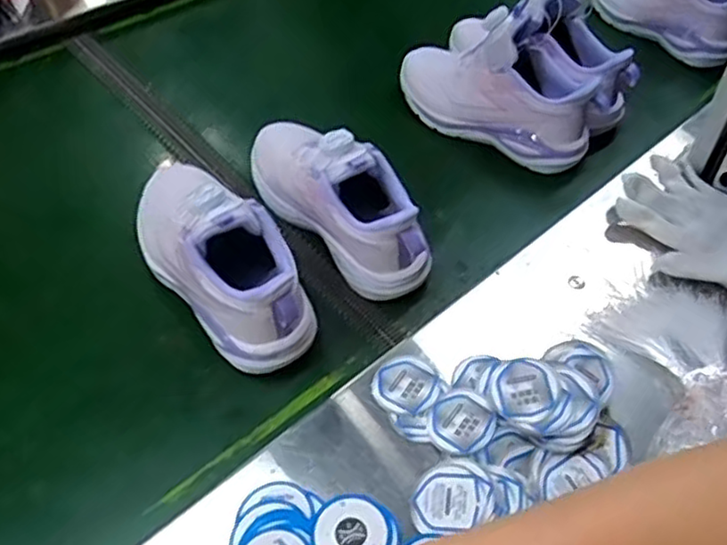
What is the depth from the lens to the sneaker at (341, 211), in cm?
59.7
